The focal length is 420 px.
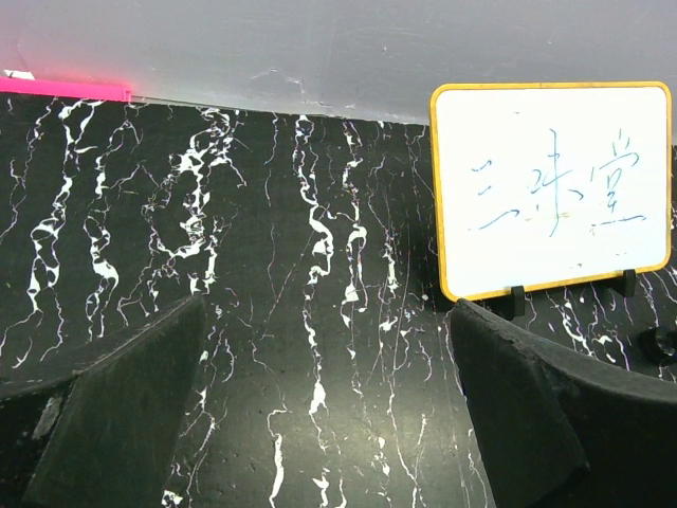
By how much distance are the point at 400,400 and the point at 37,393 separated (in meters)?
0.353

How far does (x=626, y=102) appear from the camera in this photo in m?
0.441

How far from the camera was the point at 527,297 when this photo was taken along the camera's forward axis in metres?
0.458

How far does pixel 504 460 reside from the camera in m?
0.104

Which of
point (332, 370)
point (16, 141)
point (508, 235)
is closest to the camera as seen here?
point (332, 370)

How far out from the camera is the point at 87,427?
0.081 metres

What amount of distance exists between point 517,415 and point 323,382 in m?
0.301

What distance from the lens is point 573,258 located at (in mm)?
442

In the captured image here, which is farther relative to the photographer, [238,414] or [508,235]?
[508,235]

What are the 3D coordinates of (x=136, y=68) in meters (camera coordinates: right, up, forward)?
(-0.234, 0.228, 0.496)

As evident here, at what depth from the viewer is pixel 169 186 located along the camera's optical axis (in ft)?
1.504

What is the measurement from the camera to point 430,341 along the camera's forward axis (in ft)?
1.368

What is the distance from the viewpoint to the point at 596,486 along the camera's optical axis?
71 millimetres

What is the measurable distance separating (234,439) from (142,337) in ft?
0.913

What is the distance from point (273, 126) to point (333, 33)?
13.0cm

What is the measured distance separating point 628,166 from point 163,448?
1.727 ft

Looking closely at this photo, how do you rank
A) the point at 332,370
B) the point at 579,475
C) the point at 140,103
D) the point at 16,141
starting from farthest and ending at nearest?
the point at 140,103 → the point at 16,141 → the point at 332,370 → the point at 579,475

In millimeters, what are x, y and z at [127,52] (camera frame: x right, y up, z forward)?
(-237, 238, 478)

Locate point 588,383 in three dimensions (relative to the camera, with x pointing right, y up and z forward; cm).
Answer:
(4.5, -2.2, 7.1)

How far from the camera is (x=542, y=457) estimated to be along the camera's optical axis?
86 mm

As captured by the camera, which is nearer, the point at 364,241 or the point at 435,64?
the point at 364,241

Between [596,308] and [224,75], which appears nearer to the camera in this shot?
[596,308]

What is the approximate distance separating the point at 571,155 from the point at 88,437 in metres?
0.483
